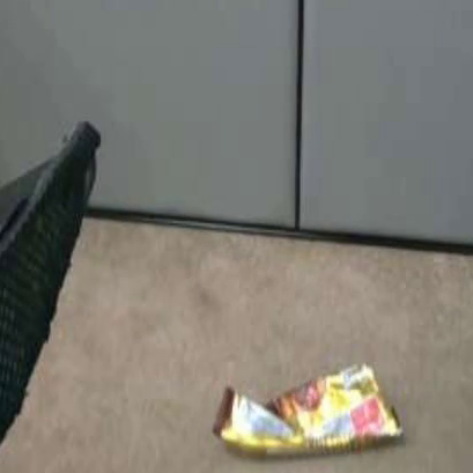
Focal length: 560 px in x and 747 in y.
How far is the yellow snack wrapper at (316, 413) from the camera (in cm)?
60.5
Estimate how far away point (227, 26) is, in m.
0.770
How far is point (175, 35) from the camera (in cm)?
78.4
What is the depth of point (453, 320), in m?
0.748
